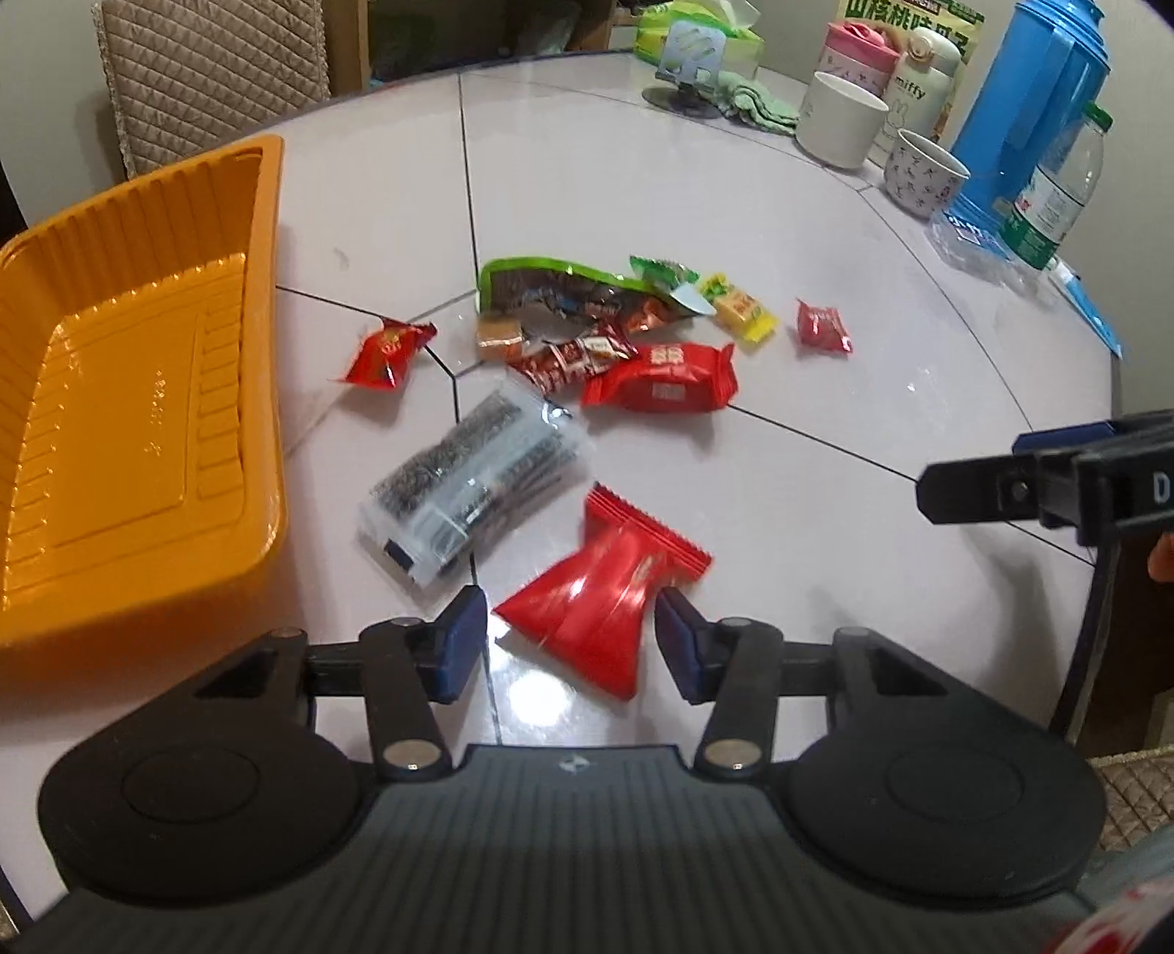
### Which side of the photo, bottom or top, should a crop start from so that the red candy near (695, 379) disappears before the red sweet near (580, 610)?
Top

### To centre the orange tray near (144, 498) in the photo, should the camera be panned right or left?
Left

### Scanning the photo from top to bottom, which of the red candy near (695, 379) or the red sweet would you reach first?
The red candy

